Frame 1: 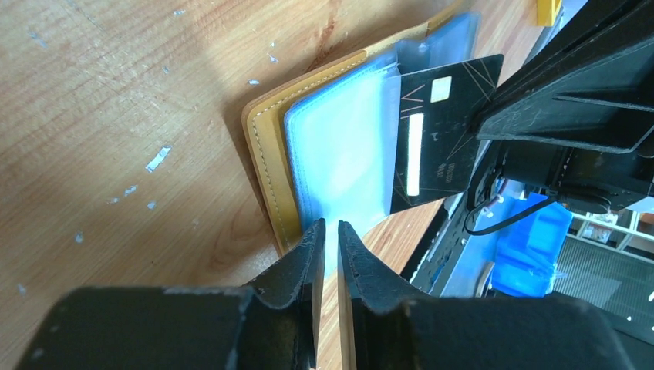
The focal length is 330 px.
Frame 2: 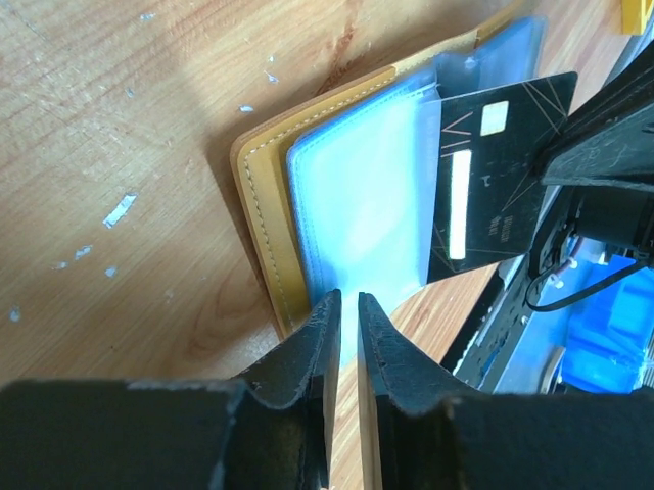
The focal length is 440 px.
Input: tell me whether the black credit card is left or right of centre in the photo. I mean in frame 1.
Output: right
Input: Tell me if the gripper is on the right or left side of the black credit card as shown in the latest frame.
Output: left
